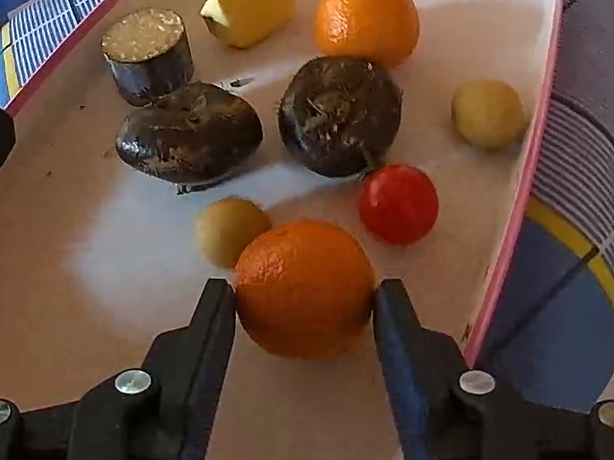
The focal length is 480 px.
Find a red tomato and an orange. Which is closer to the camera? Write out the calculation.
Red tomato: at (396, 203), depth ≈ 14.0 cm
Orange: at (306, 275), depth ≈ 11.3 cm
Comparison: 11.3 < 14.0
Answer: orange
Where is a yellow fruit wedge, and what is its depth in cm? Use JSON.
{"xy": [255, 1], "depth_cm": 19.2}
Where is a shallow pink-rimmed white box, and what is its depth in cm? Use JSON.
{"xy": [40, 279], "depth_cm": 15.6}
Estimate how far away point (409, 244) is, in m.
0.15
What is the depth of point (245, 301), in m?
0.12
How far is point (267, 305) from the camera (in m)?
0.11
